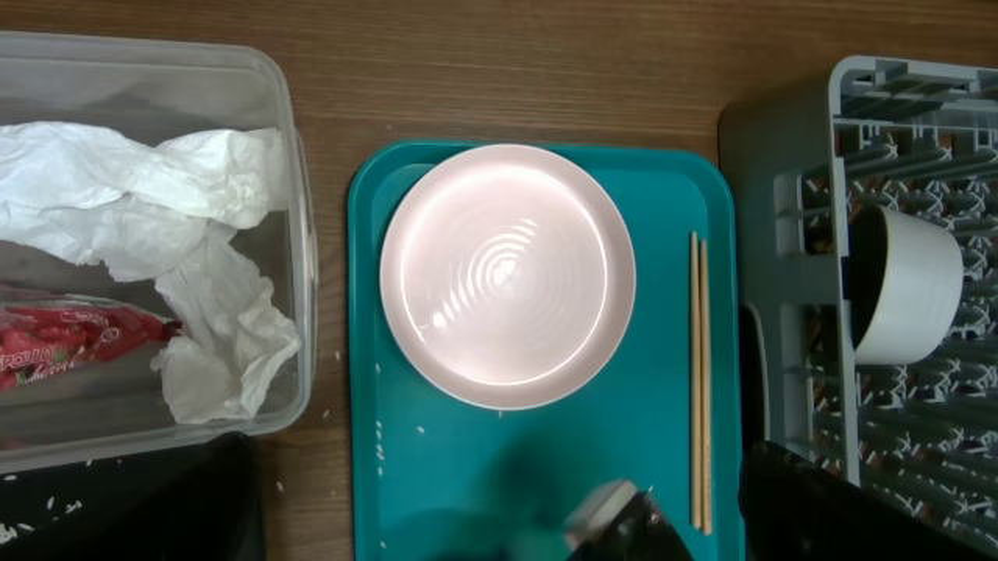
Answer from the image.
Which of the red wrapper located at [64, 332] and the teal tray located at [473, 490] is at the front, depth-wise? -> The nearer one is the red wrapper.
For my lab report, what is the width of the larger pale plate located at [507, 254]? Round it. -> Approximately 19cm.
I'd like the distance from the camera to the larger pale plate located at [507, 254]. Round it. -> Roughly 38cm from the viewpoint.
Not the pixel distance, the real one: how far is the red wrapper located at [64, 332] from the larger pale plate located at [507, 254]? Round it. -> It comes to 26cm.
